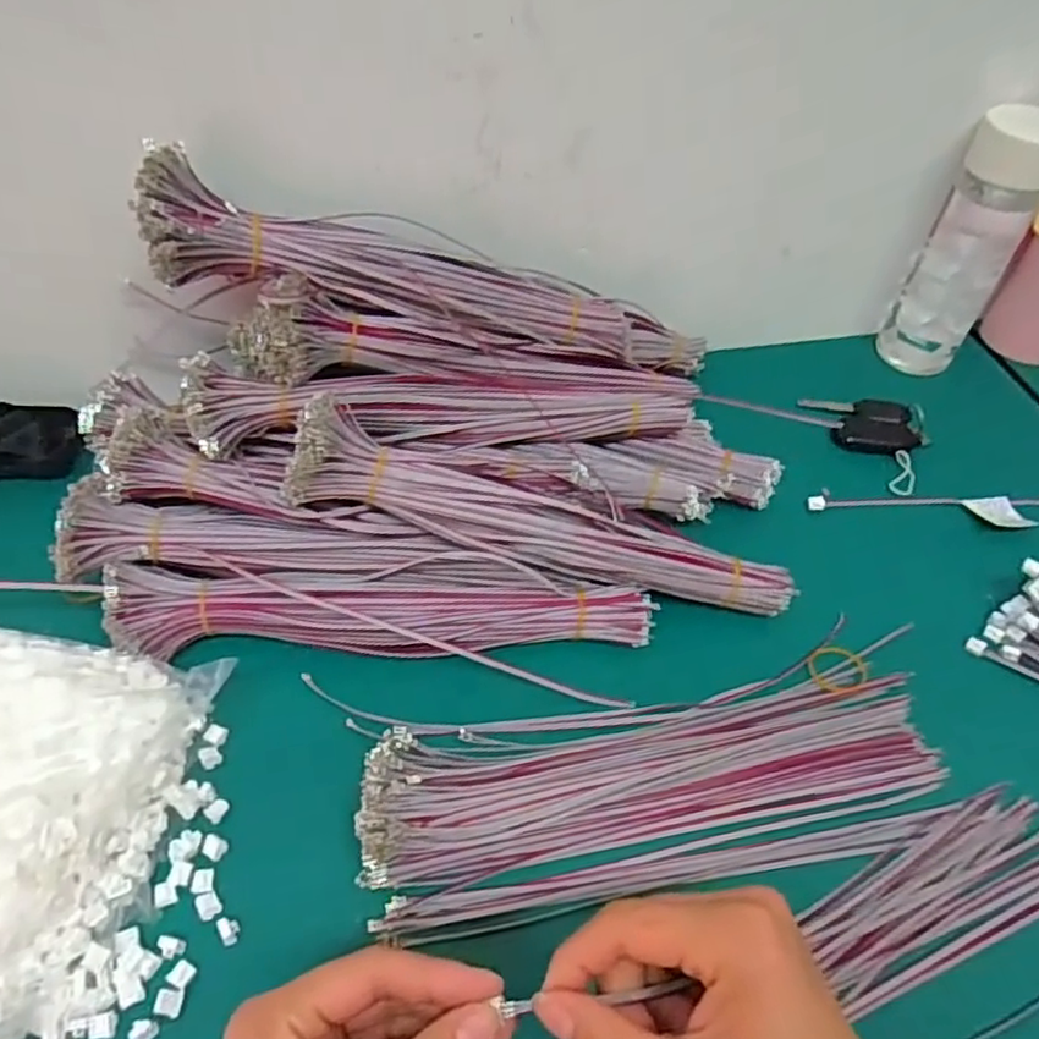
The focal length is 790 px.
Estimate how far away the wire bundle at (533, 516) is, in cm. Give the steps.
Edge pixels: (293, 448), (792, 580)
True span ≈ 29.0 cm
Span in pixels = √((792 - 293)² + (580 - 448)²) = 516 px
Depth = focal length × true span / span in pixels = 790 × 29.0 / 516 = 44.4 cm
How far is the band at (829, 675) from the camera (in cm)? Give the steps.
Edge pixels: (806, 668), (867, 668)
True span ≈ 3.5 cm
Span in pixels = 867 - 806 = 61 px
Depth = focal length × true span / span in pixels = 790 × 3.5 / 61 = 45.3 cm
